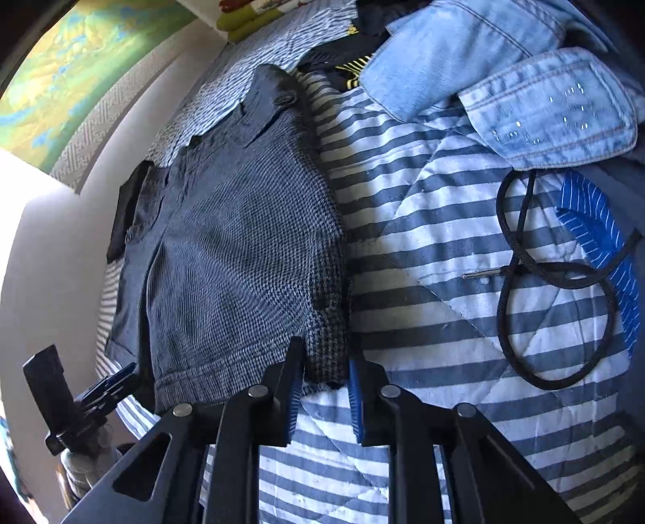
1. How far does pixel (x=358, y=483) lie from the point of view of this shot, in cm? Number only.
10.8
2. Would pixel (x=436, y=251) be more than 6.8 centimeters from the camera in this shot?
Yes.
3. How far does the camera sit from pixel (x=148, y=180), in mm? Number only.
387
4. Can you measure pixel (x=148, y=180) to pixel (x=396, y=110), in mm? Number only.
497
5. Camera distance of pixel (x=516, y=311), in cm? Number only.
9.4
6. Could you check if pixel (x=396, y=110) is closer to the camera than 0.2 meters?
Yes.
